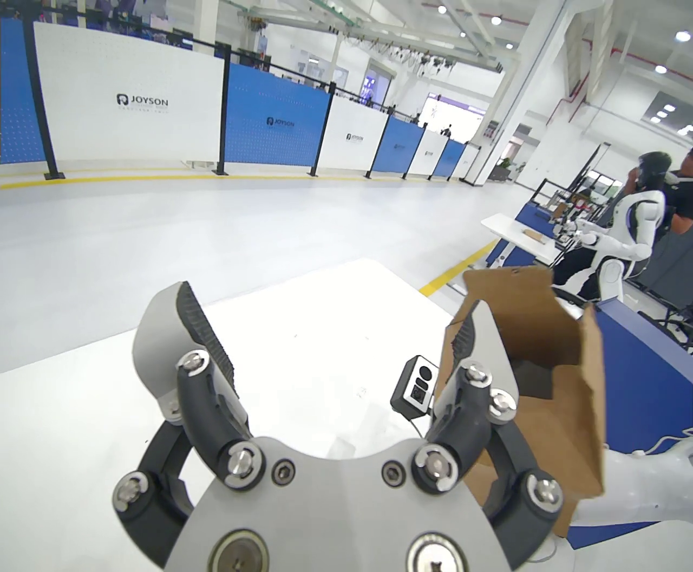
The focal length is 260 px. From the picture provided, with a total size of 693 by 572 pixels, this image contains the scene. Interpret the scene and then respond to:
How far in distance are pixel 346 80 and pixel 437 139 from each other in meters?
2.230

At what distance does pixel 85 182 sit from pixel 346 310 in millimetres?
2615

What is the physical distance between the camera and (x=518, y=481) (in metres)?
0.067

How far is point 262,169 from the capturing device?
3.403m

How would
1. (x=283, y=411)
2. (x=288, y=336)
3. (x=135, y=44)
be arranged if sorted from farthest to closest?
(x=135, y=44)
(x=288, y=336)
(x=283, y=411)

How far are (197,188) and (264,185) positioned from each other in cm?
80.1

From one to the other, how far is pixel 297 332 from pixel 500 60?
7270mm

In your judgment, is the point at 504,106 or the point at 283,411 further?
the point at 504,106

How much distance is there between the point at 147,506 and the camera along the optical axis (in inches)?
2.39

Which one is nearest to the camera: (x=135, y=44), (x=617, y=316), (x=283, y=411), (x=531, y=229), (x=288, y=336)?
(x=283, y=411)

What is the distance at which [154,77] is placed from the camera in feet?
6.407

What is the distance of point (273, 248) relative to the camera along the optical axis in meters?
2.059

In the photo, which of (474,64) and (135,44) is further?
(474,64)

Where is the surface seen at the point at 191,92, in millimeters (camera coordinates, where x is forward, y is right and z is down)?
(2208, -1307, -1795)

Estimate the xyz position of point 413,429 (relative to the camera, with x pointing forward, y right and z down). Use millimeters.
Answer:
(435, 131, 232)

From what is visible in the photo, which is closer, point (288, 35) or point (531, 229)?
point (531, 229)

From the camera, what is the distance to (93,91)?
67.96 inches

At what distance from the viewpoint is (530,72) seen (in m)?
4.327

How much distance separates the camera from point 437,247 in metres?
3.129

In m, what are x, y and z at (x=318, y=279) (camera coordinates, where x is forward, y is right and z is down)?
(0.689, -0.048, -0.035)

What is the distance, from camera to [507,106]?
4.830 metres

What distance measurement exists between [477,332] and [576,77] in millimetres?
8300

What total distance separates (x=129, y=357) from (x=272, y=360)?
8.61 inches
